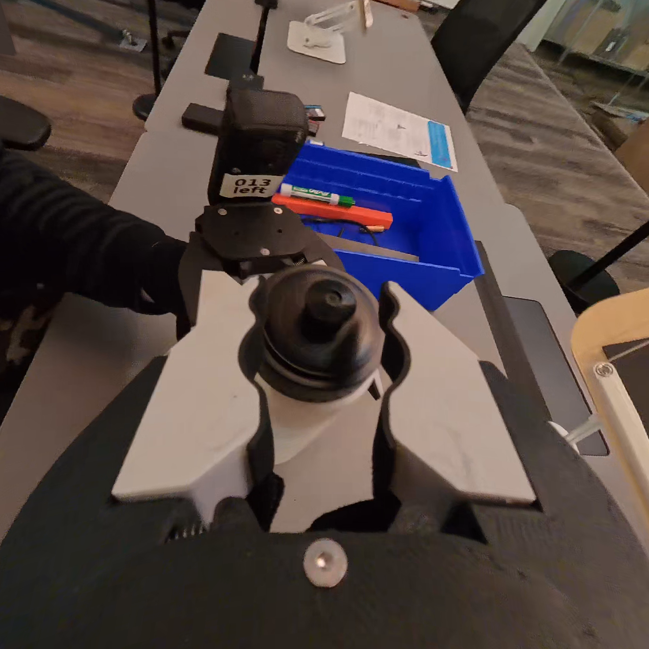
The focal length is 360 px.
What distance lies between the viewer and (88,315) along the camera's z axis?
1.323 ft

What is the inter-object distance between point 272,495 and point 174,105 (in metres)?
0.73

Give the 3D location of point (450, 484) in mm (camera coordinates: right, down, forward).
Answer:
(22, 29, 64)

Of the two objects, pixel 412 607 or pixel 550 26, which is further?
pixel 550 26

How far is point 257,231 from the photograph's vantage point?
0.24 m

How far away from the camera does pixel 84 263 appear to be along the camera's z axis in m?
0.32

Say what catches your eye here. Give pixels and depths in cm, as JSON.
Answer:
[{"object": "worktop", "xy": [84, 376], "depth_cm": 36.7}, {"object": "blue bin", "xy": [441, 234], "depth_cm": 55.6}]

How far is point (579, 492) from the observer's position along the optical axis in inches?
2.50

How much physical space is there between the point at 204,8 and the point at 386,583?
1.37m

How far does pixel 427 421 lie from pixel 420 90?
1.21 m

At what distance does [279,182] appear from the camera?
236mm

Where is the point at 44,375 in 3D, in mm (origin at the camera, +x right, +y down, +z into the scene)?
(-282, 52, 358)

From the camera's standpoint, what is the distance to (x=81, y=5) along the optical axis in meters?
2.23

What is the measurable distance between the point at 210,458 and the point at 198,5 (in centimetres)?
243.8

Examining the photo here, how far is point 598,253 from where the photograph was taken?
2044 mm

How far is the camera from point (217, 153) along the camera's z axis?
21.7 centimetres

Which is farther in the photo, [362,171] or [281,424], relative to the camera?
[362,171]

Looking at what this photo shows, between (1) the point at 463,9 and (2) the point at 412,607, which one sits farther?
(1) the point at 463,9
